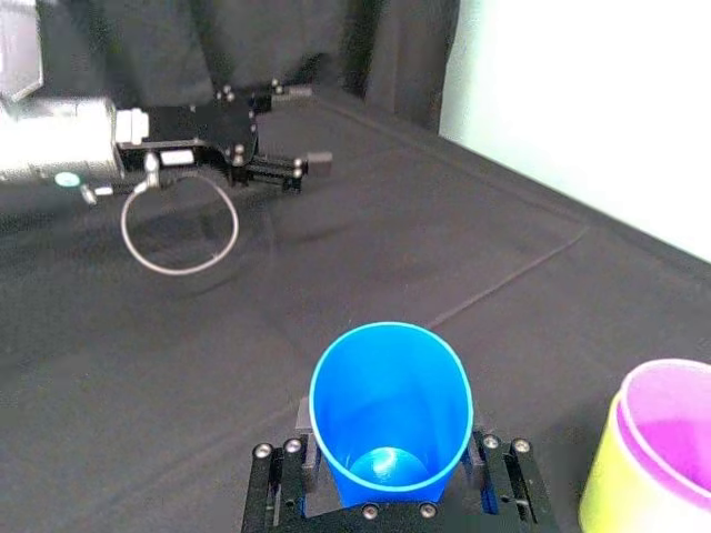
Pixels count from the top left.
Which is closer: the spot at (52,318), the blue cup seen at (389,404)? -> blue cup seen at (389,404)
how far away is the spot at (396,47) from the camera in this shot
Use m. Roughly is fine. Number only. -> 0.81
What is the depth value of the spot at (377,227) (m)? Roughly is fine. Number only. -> 0.44
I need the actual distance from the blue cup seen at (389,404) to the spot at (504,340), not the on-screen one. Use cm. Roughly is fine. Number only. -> 16
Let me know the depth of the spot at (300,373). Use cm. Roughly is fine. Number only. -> 30
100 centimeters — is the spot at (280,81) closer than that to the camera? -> Yes
